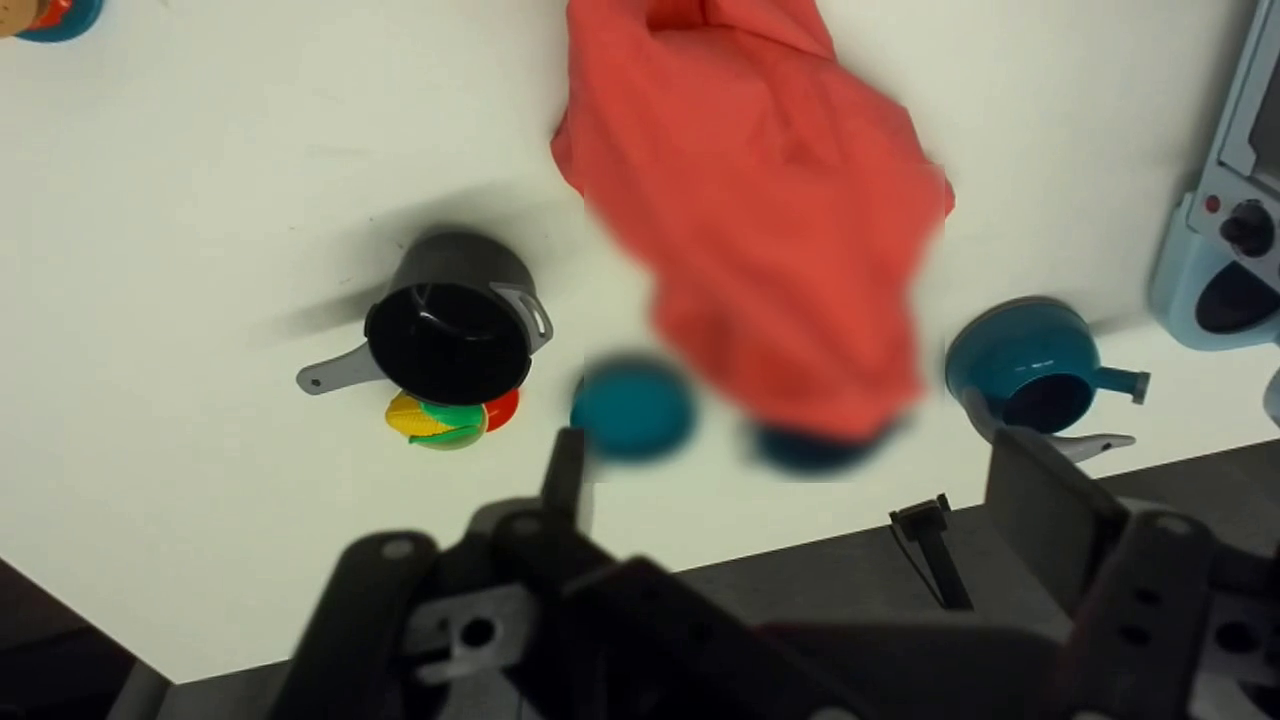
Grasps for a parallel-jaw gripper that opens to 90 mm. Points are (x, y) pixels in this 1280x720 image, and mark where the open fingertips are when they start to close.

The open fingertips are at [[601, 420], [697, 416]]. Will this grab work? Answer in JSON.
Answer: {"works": true}

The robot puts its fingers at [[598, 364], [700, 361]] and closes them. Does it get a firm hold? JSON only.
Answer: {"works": false, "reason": "slips"}

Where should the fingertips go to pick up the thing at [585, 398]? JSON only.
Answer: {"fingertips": [[600, 414], [697, 411]]}

